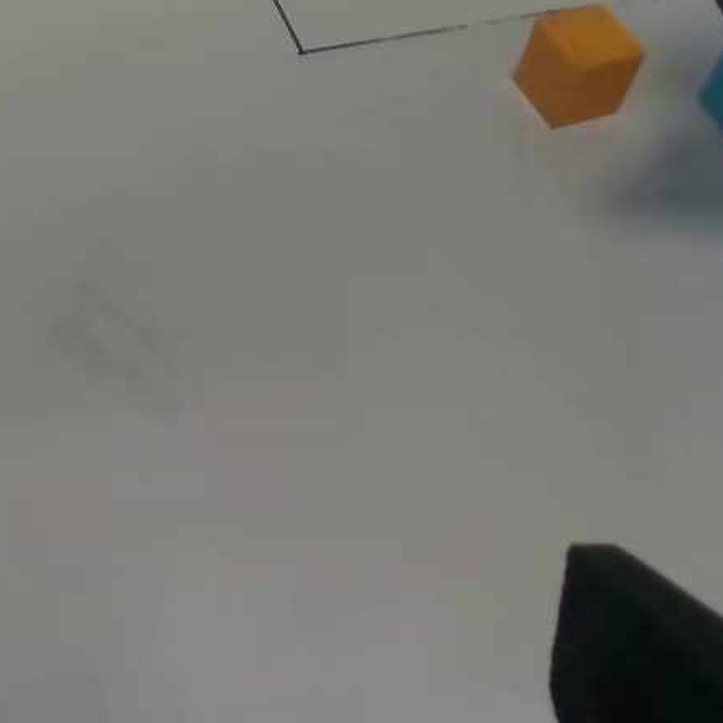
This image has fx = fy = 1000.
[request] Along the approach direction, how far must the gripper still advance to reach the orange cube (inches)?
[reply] around 14.9 inches
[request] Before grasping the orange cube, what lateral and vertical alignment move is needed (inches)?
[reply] right by 6.4 inches, up by 0.2 inches
